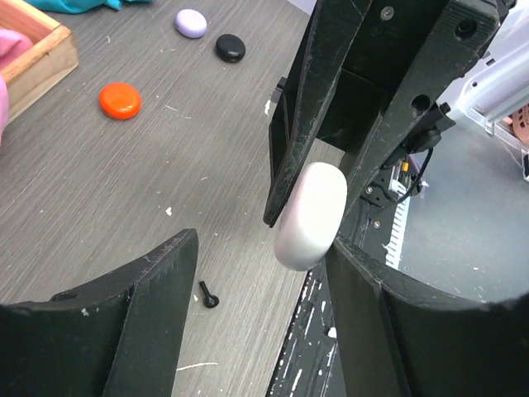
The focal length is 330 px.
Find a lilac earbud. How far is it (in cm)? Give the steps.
Location: (190, 22)
Edge pixels: (175, 23), (207, 23)
Size in the image = 207 − 175 = 32 px
True size ≈ 4.9 cm
Distance = focal length × true size / size in the image = 330 × 4.9 / 32 = 50.5 cm
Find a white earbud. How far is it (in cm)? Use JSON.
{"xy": [312, 212], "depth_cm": 12.3}
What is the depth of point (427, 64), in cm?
13.9
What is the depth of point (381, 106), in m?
0.152
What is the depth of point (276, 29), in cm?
59.9
